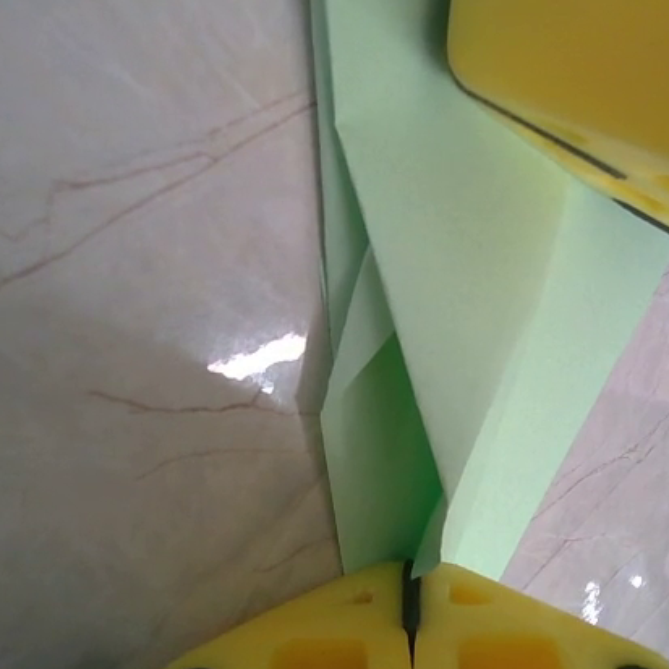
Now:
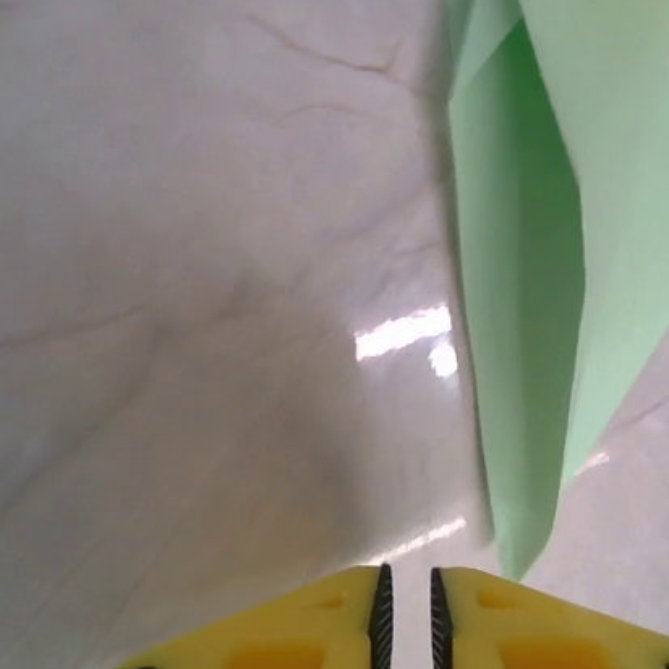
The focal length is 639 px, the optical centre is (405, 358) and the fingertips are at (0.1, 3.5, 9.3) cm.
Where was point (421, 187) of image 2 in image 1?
[295, 495]
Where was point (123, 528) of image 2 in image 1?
out of view
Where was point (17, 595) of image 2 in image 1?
out of view
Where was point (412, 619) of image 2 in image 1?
out of view
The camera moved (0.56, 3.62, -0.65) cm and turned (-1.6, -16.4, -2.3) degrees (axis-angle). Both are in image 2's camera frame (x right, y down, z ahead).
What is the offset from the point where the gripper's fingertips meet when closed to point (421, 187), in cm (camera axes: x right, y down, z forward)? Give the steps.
Match in image 1: (295, 495)
Lens distortion: small
With the camera's turn undone = (295, 495) rotated by (1.6, 16.4, 2.3) degrees = (474, 474)
Parallax in y = 474 - 187 = 287 px
Pixels from centre = 474 - 358 = 116 px
Depth = (focal length * move down - pixels from centre * move ahead) / parallax = (639 * 3.62 - 116 * (-0.65)) / 287 = (2313.18 - (-75.4)) / 287 = 2388.58 / 287 = 8.3 cm
Right of the camera = (x - centre x) * depth / focal length = (421 - 405) * 8.3 / 639 = 0.2 cm
Down from the camera = (y - centre y) * depth / focal length = (187 - 358) * 8.3 / 639 = -2.2 cm
From the fingertips = (right, down, depth) - fingertips = (0.2, -2.2, 8.3) - (0.1, 3.5, 9.3) = (0.1, -5.7, -1.0) cm
If I closed now, would that point be between the fingertips? no
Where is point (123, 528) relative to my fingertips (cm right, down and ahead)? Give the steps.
Match in image 1: out of view, so can't triangulate
Depth: about 8.1 cm
Right of the camera = (x - centre x) * depth / focal length = (123 - 405) * 8.1 / 639 = -3.6 cm
Down from the camera = (y - centre y) * depth / focal length = (528 - 358) * 8.1 / 639 = 2.2 cm
From the fingertips = (right, down, depth) - fingertips = (-3.6, 2.2, 8.1) - (0.1, 3.5, 9.3) = (-3.7, -1.3, -1.2) cm
If I closed now, would that point be between the fingertips? maybe
